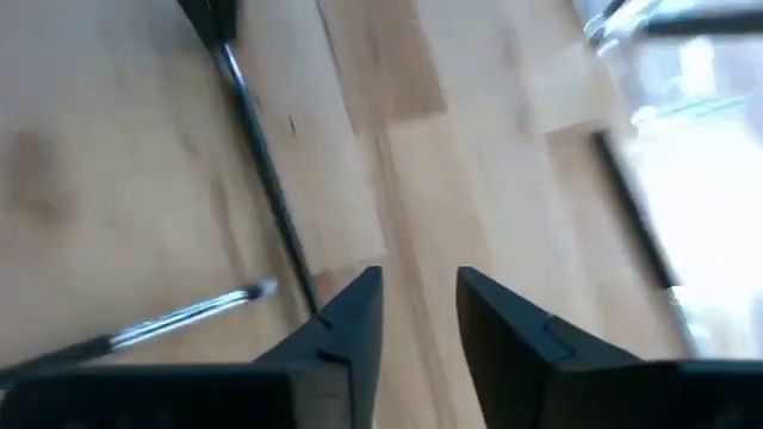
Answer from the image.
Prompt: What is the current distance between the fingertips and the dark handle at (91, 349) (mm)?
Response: My estimate: 114 mm.

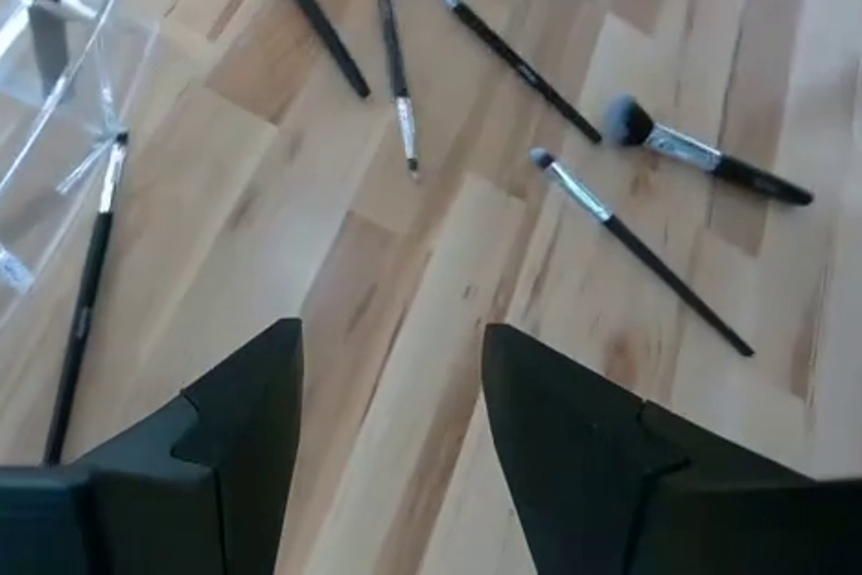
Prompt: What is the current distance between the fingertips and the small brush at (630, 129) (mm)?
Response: My estimate: 257 mm.

